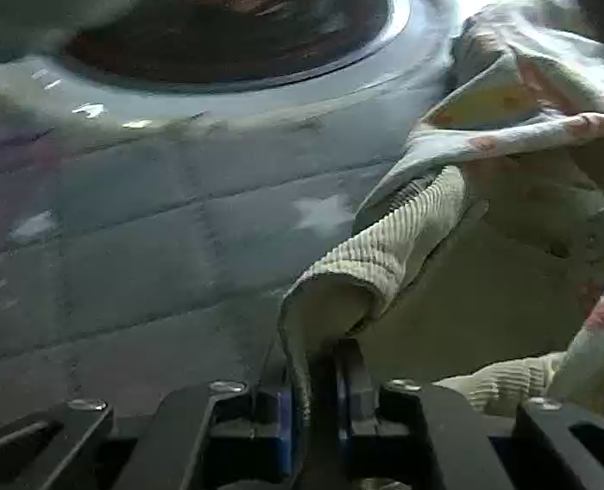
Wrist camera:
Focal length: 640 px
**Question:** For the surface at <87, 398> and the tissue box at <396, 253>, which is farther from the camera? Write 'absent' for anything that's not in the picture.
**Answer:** absent

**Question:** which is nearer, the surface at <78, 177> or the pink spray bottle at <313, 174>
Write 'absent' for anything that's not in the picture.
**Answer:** absent

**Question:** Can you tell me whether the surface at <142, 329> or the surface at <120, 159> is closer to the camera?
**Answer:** That would be the surface at <142, 329>.

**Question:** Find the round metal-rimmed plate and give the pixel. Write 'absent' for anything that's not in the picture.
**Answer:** <242, 19>

